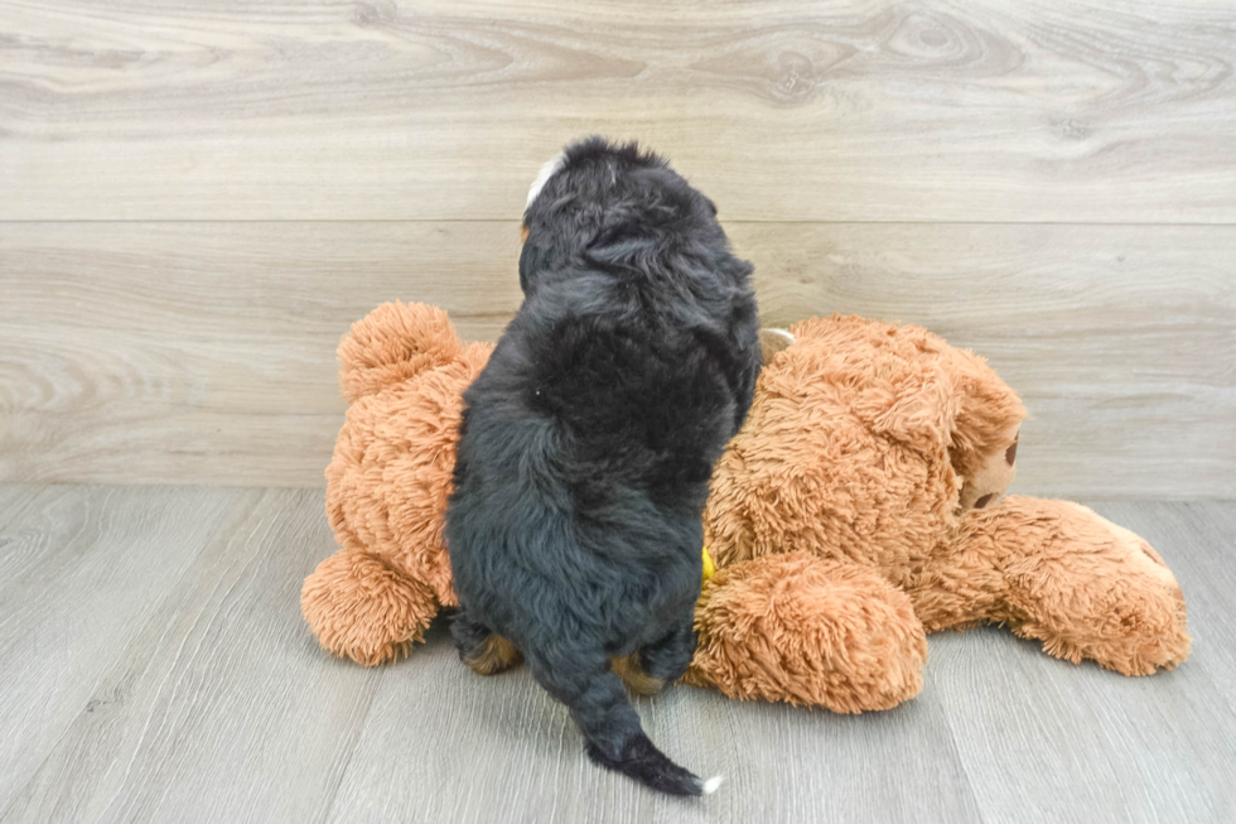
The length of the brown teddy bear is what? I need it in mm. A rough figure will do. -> That's around 481 mm.
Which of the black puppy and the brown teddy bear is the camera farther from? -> That would be the brown teddy bear.
